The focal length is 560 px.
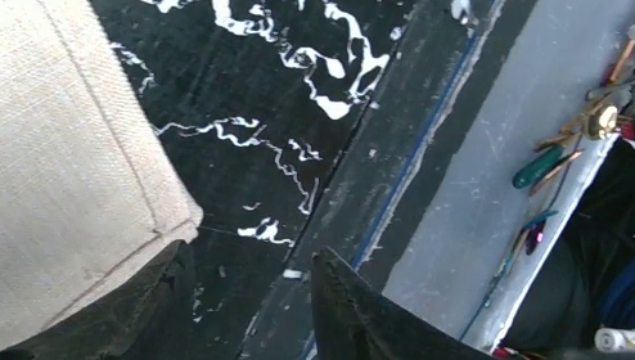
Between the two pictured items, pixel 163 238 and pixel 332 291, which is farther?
pixel 163 238

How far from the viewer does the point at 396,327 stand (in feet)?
0.295

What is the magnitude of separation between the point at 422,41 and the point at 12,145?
20.9 centimetres

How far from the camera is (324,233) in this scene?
0.966 ft

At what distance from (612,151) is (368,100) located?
34.92 inches

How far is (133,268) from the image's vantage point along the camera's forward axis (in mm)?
183

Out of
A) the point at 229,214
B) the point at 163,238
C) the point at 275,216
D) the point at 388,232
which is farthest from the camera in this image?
the point at 388,232

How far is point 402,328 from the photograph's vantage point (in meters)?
0.089

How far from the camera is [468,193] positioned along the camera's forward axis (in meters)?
0.431

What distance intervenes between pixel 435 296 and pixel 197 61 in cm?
35.7

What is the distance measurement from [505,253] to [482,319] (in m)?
0.099

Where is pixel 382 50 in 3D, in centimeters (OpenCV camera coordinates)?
(2.9, -6.0, 26.3)

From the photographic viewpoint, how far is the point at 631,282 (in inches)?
37.00

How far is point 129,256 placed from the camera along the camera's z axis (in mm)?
179

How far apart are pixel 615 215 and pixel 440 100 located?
77.1cm

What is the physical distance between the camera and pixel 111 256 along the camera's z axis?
17.4cm

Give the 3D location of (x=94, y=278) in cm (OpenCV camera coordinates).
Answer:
(-7.1, 3.2, 17.1)

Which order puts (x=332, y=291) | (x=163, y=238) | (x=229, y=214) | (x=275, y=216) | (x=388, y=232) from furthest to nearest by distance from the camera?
(x=388, y=232), (x=275, y=216), (x=229, y=214), (x=163, y=238), (x=332, y=291)

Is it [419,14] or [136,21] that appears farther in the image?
[419,14]

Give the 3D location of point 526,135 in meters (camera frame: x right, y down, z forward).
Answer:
(0.171, -0.036, 0.478)

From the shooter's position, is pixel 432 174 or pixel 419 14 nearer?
pixel 419 14

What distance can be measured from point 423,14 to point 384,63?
3.2 cm

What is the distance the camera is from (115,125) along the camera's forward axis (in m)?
0.154
